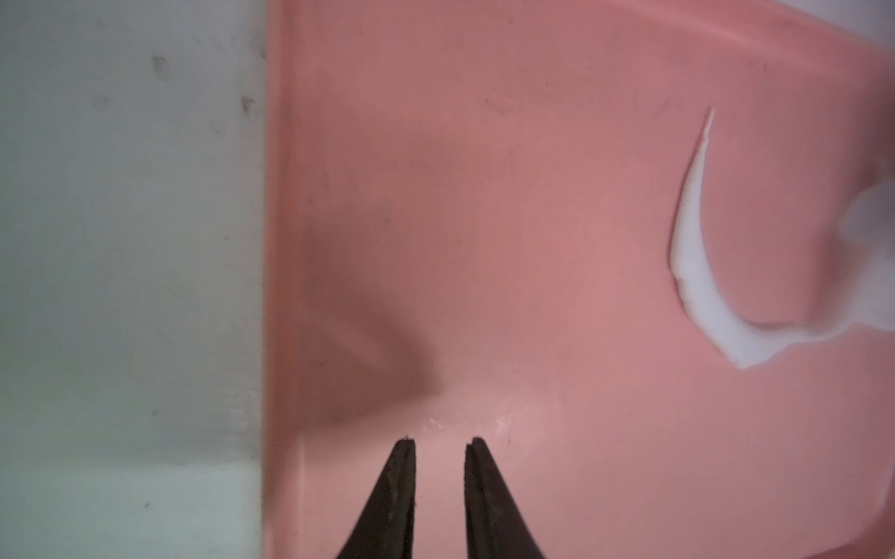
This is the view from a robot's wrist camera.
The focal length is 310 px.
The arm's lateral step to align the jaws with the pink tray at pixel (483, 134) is 1.3 cm right.
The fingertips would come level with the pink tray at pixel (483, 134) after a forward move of 5.5 cm.
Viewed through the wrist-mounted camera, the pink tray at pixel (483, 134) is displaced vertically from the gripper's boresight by 8.0 cm up.
